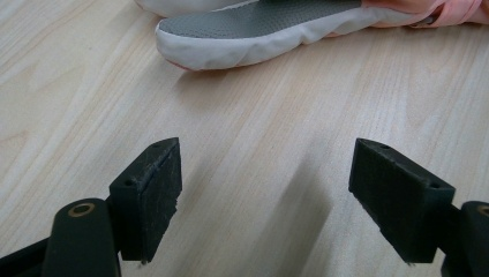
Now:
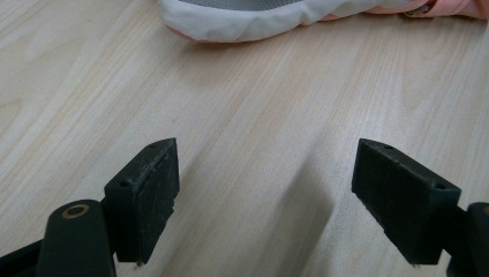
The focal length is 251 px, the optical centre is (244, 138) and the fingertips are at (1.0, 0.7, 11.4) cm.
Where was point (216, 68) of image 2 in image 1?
[216, 91]
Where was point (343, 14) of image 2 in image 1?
[343, 32]
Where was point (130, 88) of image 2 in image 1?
[132, 115]
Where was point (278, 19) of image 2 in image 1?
[277, 43]
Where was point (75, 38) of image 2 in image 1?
[76, 67]
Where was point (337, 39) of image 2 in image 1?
[338, 56]
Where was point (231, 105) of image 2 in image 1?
[232, 129]
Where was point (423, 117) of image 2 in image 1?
[430, 134]
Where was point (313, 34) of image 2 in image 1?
[313, 51]
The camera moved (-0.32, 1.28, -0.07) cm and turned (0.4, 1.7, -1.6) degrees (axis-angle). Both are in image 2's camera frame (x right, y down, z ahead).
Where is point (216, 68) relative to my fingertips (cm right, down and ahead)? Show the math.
In image 1: (216, 91)
Lens distortion: small
Without the rotation = (216, 91) rotated by (-0.4, -1.7, 1.6) degrees = (210, 92)
Disparity in y = 92 - 68 = 24 px
Pixels from centre = 92 - 138 = -46 px
Depth = (focal length × move down - pixels from centre × move ahead) / disparity = (251 × 1.28 - (-46) × (-0.07)) / 24 = (321.28 - 3.22) / 24 = 318.06 / 24 = 13.3 cm
Right of the camera = (x - centre x) × depth / focal length = (216 - 244) × 13.3 / 251 = -1.5 cm
Down from the camera = (y - centre y) × depth / focal length = (68 - 138) × 13.3 / 251 = -3.7 cm
Offset = (right, down, depth) - fingertips = (-1.5, -3.7, 13.3) - (1.0, 0.7, 11.4) = (-2.5, -4.4, 1.9) cm
Between the fingers? no
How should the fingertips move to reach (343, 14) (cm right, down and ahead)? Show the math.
In image 1: (343, 32)
Lens distortion: small
Without the rotation = (343, 32) rotated by (-0.4, -1.7, 1.6) degrees = (337, 38)
Disparity in y = 38 - 14 = 24 px
Pixels from centre = 38 - 138 = -100 px
Depth = (focal length × move down - pixels from centre × move ahead) / disparity = (251 × 1.28 - (-100) × (-0.07)) / 24 = (321.28 - 7) / 24 = 314.28 / 24 = 13.1 cm
Right of the camera = (x - centre x) × depth / focal length = (343 - 244) × 13.1 / 251 = 5.2 cm
Down from the camera = (y - centre y) × depth / focal length = (14 - 138) × 13.1 / 251 = -6.5 cm
Offset = (right, down, depth) - fingertips = (5.2, -6.5, 13.1) - (1.0, 0.7, 11.4) = (4.2, -7.2, 1.7) cm
Between the fingers? no
